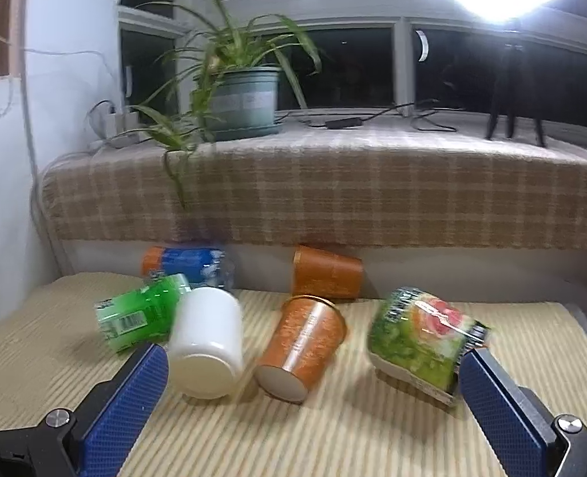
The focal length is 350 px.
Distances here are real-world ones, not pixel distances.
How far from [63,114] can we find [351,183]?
1.995 ft

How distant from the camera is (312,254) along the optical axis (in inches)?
17.22

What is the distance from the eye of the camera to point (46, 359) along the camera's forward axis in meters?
0.344

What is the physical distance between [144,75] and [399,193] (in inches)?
34.64

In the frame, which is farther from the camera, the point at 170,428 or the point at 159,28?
the point at 159,28

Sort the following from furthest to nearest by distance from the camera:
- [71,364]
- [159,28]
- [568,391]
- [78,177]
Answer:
[159,28] → [78,177] → [71,364] → [568,391]

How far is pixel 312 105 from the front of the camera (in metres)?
1.168

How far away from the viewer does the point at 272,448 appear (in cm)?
25.2

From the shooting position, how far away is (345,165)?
417 millimetres

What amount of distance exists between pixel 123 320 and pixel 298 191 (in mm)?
263

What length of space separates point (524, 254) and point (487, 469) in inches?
12.27

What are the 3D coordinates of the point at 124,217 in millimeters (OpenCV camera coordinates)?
(-272, -34, 520)

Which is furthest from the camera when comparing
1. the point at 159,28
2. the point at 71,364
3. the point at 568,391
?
the point at 159,28

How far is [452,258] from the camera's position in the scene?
43.8 cm

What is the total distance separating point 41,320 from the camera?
1.386 feet

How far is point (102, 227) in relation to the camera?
54.1 cm

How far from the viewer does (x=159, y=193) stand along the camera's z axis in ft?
1.602

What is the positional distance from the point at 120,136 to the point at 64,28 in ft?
0.952

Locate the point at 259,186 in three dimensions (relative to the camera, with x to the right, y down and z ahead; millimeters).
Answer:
(-44, -67, 452)

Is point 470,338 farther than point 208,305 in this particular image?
No

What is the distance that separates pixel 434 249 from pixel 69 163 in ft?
2.042

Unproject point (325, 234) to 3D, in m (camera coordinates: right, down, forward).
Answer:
(0.041, -0.006, 0.458)

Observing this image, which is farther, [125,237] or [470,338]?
[125,237]
